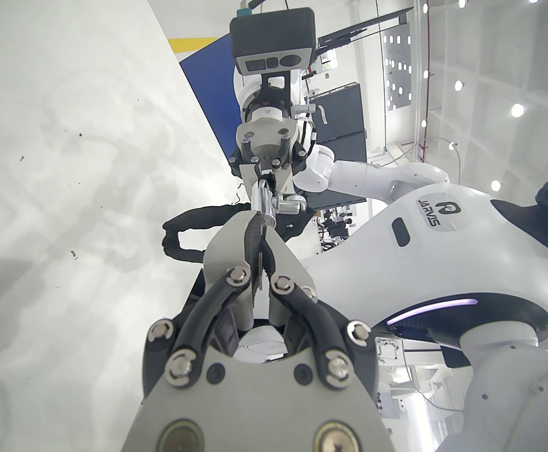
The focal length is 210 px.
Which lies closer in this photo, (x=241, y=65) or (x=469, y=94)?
(x=241, y=65)

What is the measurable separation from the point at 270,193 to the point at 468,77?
6.25 meters

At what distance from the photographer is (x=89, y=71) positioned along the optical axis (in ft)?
0.97

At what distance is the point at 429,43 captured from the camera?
14.345 ft

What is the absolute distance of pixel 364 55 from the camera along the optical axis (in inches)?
186.36

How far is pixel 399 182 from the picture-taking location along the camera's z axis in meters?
0.47

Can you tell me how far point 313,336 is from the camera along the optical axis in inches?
2.67

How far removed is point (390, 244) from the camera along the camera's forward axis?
1.199 ft

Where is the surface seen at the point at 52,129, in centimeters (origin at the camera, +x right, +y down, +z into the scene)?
(-27.2, -12.9, 24.2)

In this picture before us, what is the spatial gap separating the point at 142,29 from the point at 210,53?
317 mm

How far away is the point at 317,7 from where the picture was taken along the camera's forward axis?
14.700 feet

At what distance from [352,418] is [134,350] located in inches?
13.94

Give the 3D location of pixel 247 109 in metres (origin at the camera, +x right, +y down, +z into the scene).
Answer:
(-0.019, -0.157, 0.264)

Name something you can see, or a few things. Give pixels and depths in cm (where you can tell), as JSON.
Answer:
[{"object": "key", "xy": [260, 272]}, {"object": "chrome lock", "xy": [259, 197], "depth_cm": 16.9}]

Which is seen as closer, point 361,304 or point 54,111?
point 54,111

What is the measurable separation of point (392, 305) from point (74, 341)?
1.510 ft

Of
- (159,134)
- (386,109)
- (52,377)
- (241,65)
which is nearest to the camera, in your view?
(241,65)

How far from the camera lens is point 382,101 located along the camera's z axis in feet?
17.21
